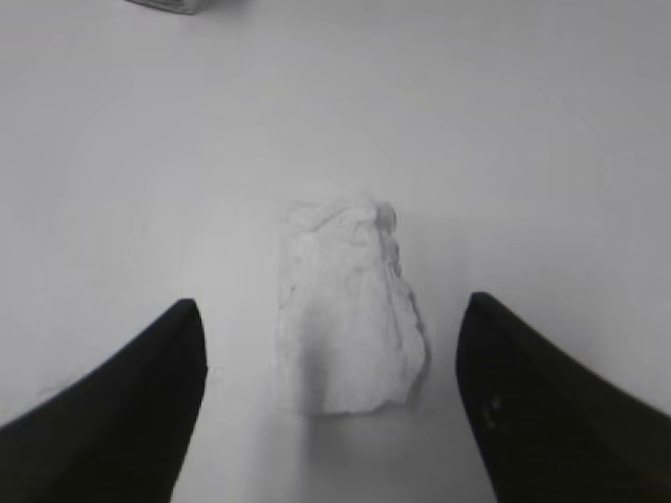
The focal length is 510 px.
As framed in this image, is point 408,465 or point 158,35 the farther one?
point 158,35

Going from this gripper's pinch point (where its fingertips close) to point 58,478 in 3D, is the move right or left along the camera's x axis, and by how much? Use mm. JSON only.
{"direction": "left", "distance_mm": 31}

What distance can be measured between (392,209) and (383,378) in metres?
0.068

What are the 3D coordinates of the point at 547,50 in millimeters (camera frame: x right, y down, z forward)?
(93, -81, 231)

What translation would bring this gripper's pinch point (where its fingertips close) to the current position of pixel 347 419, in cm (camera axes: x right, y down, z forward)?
(0.5, 4.5, 7.3)

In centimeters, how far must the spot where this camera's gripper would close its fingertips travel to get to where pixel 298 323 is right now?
8.1

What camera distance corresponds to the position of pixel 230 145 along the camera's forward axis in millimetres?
223

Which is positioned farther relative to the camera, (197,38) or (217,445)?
(197,38)

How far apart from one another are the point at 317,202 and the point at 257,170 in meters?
0.030

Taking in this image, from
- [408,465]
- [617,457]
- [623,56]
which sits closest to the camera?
[617,457]

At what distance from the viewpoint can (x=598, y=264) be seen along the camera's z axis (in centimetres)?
20.7

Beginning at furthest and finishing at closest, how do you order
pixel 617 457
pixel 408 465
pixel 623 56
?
pixel 623 56, pixel 408 465, pixel 617 457

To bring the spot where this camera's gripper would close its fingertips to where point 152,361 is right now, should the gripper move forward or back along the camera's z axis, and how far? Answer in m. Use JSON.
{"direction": "back", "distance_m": 0.030}

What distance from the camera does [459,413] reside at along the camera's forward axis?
0.193 metres

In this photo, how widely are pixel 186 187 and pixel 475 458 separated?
0.512 feet

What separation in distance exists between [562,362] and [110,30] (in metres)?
0.236

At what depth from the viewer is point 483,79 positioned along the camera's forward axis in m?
0.228

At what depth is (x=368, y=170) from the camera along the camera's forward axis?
219 mm

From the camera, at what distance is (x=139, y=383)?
0.086 m

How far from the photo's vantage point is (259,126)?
225mm

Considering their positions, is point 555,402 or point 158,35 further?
point 158,35

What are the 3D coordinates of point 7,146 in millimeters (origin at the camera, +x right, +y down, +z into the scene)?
(-143, -37, 225)

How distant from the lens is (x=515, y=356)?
91 millimetres

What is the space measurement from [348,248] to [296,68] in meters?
0.088

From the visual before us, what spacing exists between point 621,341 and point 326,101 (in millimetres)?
154

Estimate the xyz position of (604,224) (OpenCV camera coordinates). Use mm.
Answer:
(109, -3, 211)

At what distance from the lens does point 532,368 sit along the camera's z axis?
8.6 cm
